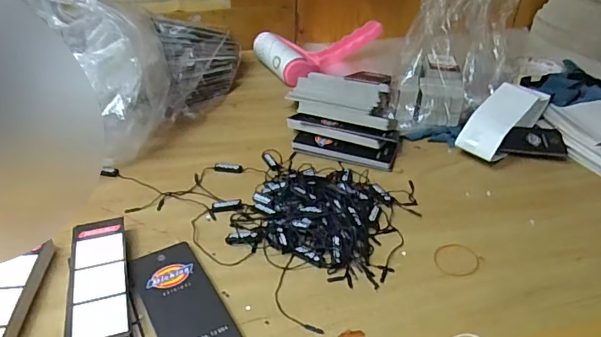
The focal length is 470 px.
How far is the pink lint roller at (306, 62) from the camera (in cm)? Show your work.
Edge pixels: (253, 47), (382, 33)
Real span ~ 19.5 cm
Span in the image = sqrt((382 - 253)**2 + (47 - 33)**2) = 130 px
Distance = focal length * real span / span in the image = 470 * 19.5 / 130 = 70.5 cm
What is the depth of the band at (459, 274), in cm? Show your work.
Edge pixels: (433, 258), (482, 258)
Real span ~ 4.1 cm
Span in the image = 482 - 433 = 49 px
Distance = focal length * real span / span in the image = 470 * 4.1 / 49 = 39.3 cm
